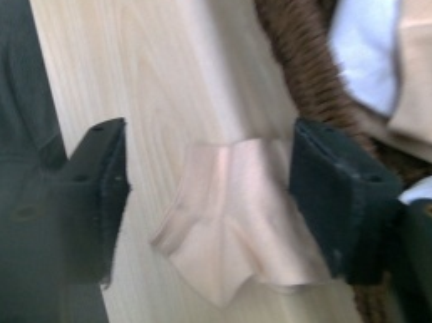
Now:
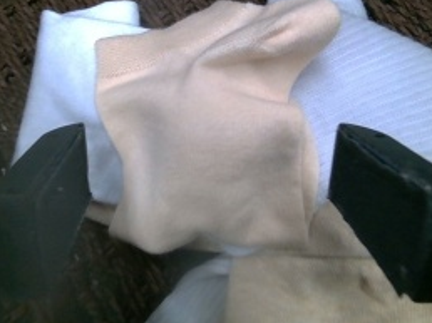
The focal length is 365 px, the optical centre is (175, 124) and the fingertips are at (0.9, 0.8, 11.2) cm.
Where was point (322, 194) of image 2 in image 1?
out of view
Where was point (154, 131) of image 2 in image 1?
out of view
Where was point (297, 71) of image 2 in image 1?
out of view
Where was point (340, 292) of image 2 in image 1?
out of view
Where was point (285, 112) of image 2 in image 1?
out of view
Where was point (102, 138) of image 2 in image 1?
[387, 62]
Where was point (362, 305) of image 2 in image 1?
out of view
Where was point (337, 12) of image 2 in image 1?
out of view
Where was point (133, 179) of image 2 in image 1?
[419, 93]
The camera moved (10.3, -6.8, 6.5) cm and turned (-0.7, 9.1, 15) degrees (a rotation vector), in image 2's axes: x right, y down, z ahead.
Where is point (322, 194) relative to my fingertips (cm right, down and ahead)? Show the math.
Same point in image 1: out of view, so can't triangulate
Depth ≈ 13.5 cm
Right of the camera = (x - centre x) · depth / focal length = (322 - 175) · 13.5 / 365 = 5.4 cm
Down from the camera = (y - centre y) · depth / focal length = (194 - 124) · 13.5 / 365 = 2.6 cm
Offset = (right, down, depth) - fingertips = (5.4, 2.6, 13.5) - (0.9, 0.8, 11.2) = (4.5, 1.8, 2.3) cm
Between the fingers? no
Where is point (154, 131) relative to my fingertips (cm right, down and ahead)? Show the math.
Same point in image 1: out of view, so can't triangulate
Depth ≈ 13.3 cm
Right of the camera = (x - centre x) · depth / focal length = (154 - 175) · 13.3 / 365 = -0.8 cm
Down from the camera = (y - centre y) · depth / focal length = (131 - 124) · 13.3 / 365 = 0.3 cm
Offset = (right, down, depth) - fingertips = (-0.8, 0.3, 13.3) - (0.9, 0.8, 11.2) = (-1.7, -0.5, 2.1) cm
Between the fingers? no
